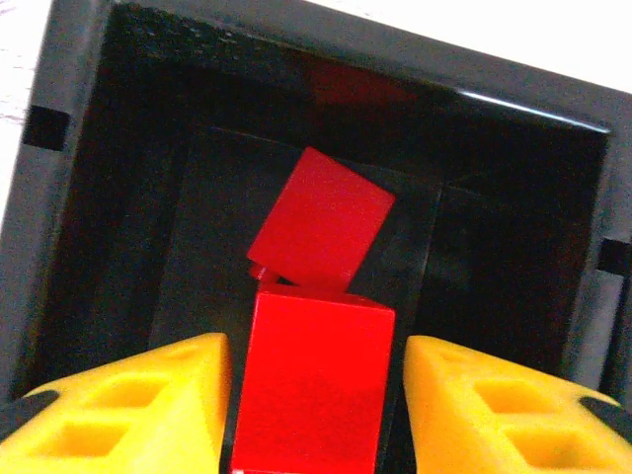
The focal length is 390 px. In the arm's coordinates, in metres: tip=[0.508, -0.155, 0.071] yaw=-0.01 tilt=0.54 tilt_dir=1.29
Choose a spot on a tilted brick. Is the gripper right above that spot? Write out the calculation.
Tilted brick: pixel (321, 222)
Going straight down, the gripper lands at: (318, 355)
Error right in the picture ≈ 0.004 m
Error up in the picture ≈ 0.033 m
Picture right, in the arm's axes = (cos(yaw), sin(yaw)) = (cos(-0.01), sin(-0.01)) = (1.000, -0.010)
Picture up, in the arm's axes = (-sin(yaw), cos(yaw)) = (0.010, 1.000)
Move = error right × picture right + error up × picture up = 0.004 × (1.000, -0.010) + 0.033 × (0.010, 1.000) = (0.004, 0.033) m
Target = tip + move = (0.508, -0.155) + (0.004, 0.033) = (0.512, -0.122) m
Distance to move = √(0.004² + 0.033²) = 0.033 m
Lined up (within 0.02 m)? 0.033 ≥ 0.02, so no
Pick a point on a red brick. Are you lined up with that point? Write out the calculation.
Red brick: pixel (314, 385)
Going straight down, the gripper lands at: (318, 355)
Error right in the picture ≈ -0.004 m
Error up in the picture ≈ -0.001 m
Picture right, in the arm's axes = (cos(yaw), sin(yaw)) = (cos(-0.01), sin(-0.01)) = (1.000, -0.010)
Picture up, in the arm's axes = (-sin(yaw), cos(yaw)) = (0.010, 1.000)
Move = error right × picture right + error up × picture up = -0.004 × (1.000, -0.010) + (-0.001) × (0.010, 1.000) = (-0.004, -0.001) m
Target = tip + move = (0.508, -0.155) + (-0.004, -0.001) = (0.504, -0.156) m
Distance to move = √((-0.004)² + (-0.001)²) = 0.004 m
Lined up (within 0.02 m)? 0.004 < 0.02, so yes
